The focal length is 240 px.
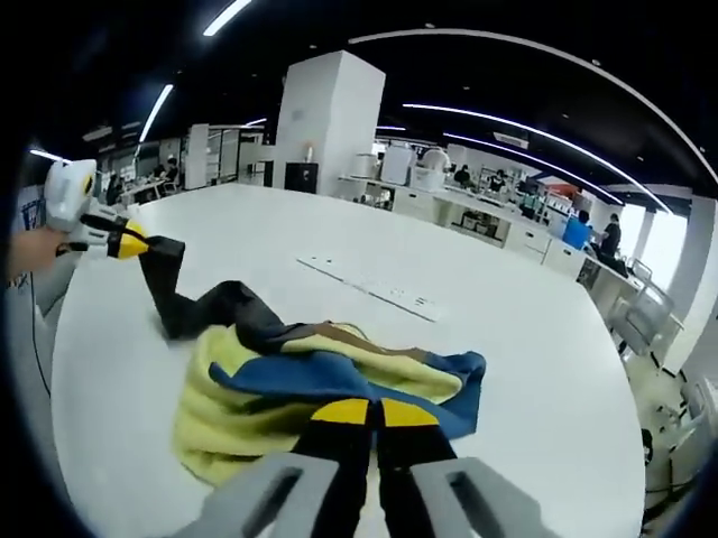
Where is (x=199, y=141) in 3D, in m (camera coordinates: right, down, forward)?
(-4.197, -3.601, 3.826)

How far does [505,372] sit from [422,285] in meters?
0.225

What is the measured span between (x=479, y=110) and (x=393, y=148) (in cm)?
312.7

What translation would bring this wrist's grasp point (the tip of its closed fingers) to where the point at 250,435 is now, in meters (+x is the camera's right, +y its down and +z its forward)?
(-0.099, 0.052, 0.005)

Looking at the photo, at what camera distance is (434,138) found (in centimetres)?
529.5

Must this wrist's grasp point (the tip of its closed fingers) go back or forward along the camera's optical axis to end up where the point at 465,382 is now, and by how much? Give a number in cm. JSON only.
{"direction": "forward", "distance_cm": 9.3}

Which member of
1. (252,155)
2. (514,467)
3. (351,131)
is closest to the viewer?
(514,467)

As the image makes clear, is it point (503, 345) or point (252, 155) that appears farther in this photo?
point (252, 155)

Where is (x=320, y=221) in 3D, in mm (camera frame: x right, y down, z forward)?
(-159, -213, 721)

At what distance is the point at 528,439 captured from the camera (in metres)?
0.173

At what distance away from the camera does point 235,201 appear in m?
0.913

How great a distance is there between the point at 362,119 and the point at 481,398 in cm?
331.3

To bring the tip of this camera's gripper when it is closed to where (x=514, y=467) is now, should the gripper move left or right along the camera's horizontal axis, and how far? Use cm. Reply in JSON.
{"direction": "right", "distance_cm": 12.7}

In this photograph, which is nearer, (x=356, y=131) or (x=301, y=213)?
(x=301, y=213)

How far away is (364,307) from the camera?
0.352m

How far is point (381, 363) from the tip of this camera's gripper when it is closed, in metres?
0.084

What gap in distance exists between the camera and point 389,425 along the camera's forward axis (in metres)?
0.083

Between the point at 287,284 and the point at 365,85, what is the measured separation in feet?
10.575

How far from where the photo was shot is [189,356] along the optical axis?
20.7 cm

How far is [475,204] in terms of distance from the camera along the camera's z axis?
2.171 metres

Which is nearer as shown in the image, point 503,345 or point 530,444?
point 530,444

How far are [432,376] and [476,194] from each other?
514.3 centimetres

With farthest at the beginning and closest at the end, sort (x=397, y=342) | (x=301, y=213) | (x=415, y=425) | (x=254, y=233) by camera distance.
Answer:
(x=301, y=213) > (x=254, y=233) > (x=397, y=342) > (x=415, y=425)

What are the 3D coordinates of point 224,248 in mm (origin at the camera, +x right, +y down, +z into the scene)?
(-335, -92, 467)

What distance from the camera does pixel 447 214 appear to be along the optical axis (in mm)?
2640

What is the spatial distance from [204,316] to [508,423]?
372mm

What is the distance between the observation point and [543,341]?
328mm
